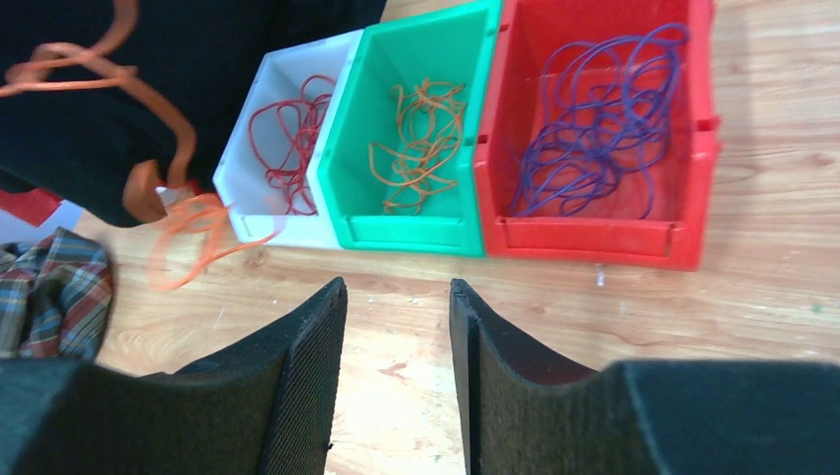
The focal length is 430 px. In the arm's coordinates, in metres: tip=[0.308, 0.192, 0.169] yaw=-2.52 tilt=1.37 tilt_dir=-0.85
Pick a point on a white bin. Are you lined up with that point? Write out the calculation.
White bin: at (325, 56)
Spot straight below the gripper: (513, 367)
Offset right in the picture ≈ -0.126 m
Offset up in the picture ≈ 0.270 m
Picture right, in the arm's axes = (cos(yaw), sin(yaw)) = (cos(-2.52), sin(-2.52)) = (-0.813, -0.582)
Picture up, in the arm's axes = (-sin(yaw), cos(yaw)) = (0.582, -0.813)
Move = offset right × picture right + offset up × picture up = -0.126 × (-0.813, -0.582) + 0.270 × (0.582, -0.813) = (0.260, -0.146) m
Target = tip + move = (0.308, 0.192) + (0.260, -0.146) = (0.568, 0.046) m
Length of the move = √(0.260² + (-0.146)²) = 0.298 m
Lined up (within 0.02 m)? 0.298 ≥ 0.02, so no
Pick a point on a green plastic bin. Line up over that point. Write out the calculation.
Green plastic bin: at (436, 45)
Spot straight below the gripper: (513, 367)
Offset right in the picture ≈ -0.022 m
Offset up in the picture ≈ 0.243 m
Picture right, in the arm's axes = (cos(yaw), sin(yaw)) = (cos(-2.52), sin(-2.52)) = (-0.813, -0.582)
Picture up, in the arm's axes = (-sin(yaw), cos(yaw)) = (0.582, -0.813)
Move = offset right × picture right + offset up × picture up = -0.022 × (-0.813, -0.582) + 0.243 × (0.582, -0.813) = (0.159, -0.185) m
Target = tip + move = (0.308, 0.192) + (0.159, -0.185) = (0.467, 0.007) m
Length of the move = √(0.159² + (-0.185)²) = 0.244 m
Lined up before moving (within 0.02 m)? 0.244 ≥ 0.02, so no
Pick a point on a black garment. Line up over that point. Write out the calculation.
Black garment: at (77, 134)
Spot straight below the gripper: (513, 367)
Offset right in the picture ≈ -0.255 m
Offset up in the picture ≈ 0.151 m
Picture right, in the arm's axes = (cos(yaw), sin(yaw)) = (cos(-2.52), sin(-2.52)) = (-0.813, -0.582)
Picture up, in the arm's axes = (-sin(yaw), cos(yaw)) = (0.582, -0.813)
Move = offset right × picture right + offset up × picture up = -0.255 × (-0.813, -0.582) + 0.151 × (0.582, -0.813) = (0.295, 0.026) m
Target = tip + move = (0.308, 0.192) + (0.295, 0.026) = (0.603, 0.218) m
Length of the move = √(0.295² + 0.026²) = 0.296 m
Lined up before moving (within 0.02 m)? 0.296 ≥ 0.02, so no
